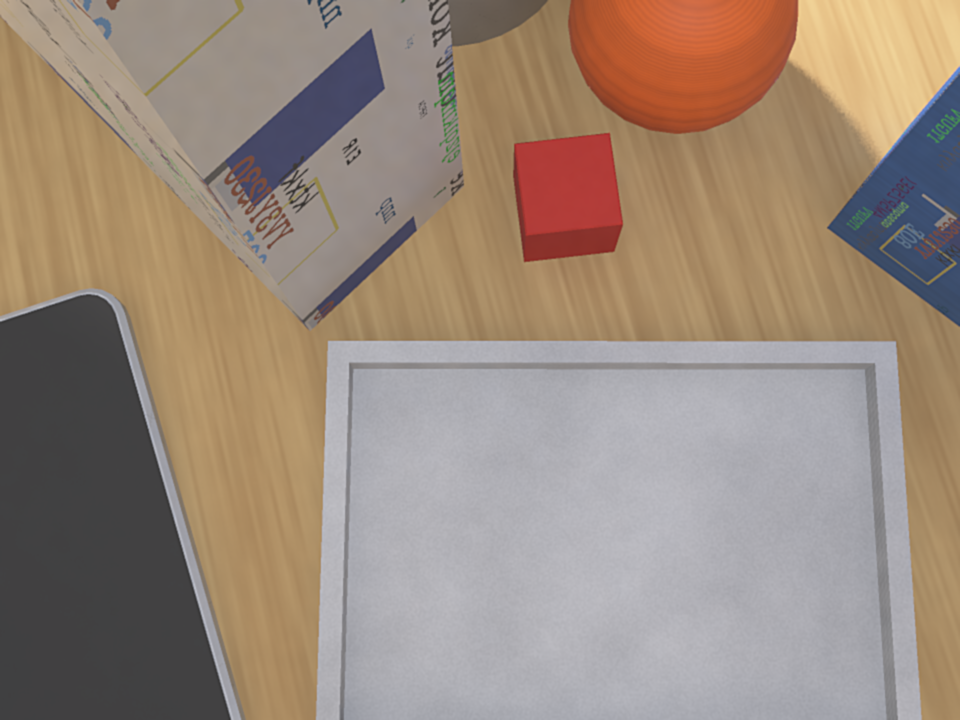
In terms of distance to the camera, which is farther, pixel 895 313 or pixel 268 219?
pixel 895 313

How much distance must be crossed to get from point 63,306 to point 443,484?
4.51 inches

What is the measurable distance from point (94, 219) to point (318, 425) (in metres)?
0.088

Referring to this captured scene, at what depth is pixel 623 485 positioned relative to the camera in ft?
1.035

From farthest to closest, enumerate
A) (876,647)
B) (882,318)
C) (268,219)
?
(882,318) > (876,647) > (268,219)

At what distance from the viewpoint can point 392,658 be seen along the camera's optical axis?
0.307 m

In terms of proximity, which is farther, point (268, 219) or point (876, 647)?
point (876, 647)

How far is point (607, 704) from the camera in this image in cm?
30.4

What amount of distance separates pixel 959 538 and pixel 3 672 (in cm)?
25.2

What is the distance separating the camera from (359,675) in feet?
1.006

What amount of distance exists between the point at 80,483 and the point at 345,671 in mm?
86

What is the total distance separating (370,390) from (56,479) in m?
0.086

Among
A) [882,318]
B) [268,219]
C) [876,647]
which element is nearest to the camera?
[268,219]

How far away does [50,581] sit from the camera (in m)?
0.308

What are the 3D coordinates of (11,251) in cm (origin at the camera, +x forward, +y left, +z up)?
(33.5, 13.3, 3.1)

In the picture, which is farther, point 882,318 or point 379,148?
point 882,318

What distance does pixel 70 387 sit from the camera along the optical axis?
12.52 inches

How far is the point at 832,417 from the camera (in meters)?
0.318

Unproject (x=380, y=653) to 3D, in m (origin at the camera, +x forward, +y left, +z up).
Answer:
(0.308, 0.026, -0.076)

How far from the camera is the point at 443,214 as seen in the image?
33.5cm

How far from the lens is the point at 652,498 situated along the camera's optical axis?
1.032ft

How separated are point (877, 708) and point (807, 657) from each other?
2.1 cm

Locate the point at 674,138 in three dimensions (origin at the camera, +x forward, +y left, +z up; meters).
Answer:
(0.338, -0.056, 0.063)
